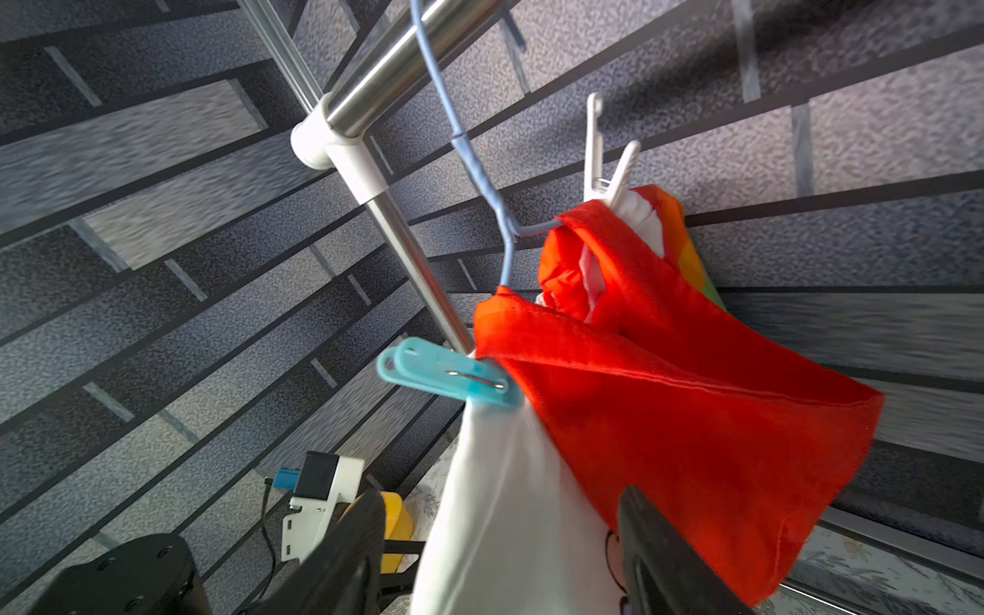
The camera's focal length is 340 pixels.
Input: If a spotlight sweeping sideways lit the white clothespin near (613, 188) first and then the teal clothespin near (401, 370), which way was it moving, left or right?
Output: left
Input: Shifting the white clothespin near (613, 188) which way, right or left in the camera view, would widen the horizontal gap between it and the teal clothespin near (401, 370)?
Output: right
